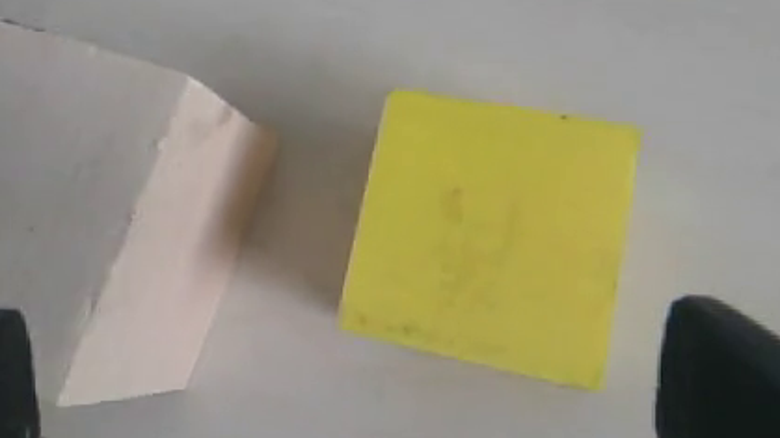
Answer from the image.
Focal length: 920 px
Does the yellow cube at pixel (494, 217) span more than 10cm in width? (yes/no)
no
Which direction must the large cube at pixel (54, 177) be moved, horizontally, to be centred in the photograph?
right
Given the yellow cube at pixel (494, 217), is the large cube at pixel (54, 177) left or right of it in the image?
left
